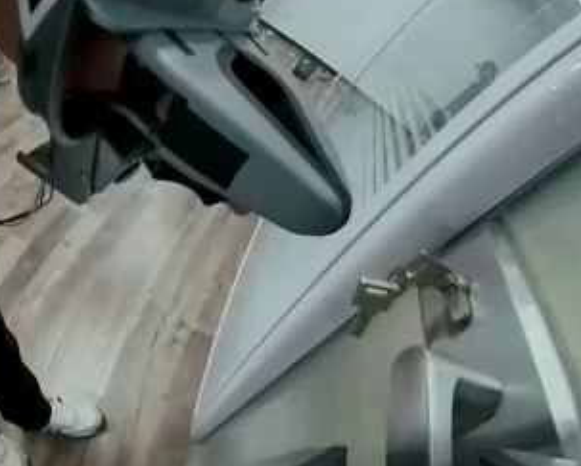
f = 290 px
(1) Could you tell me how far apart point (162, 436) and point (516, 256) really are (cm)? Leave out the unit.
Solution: 109.2
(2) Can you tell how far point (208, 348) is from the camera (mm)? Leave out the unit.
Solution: 1069
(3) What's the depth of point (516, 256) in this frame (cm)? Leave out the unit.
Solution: 14.2
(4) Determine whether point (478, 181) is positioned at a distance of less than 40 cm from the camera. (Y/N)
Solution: Y
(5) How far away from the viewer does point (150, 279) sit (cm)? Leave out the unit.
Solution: 114.7
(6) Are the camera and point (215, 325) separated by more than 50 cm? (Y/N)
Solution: Y
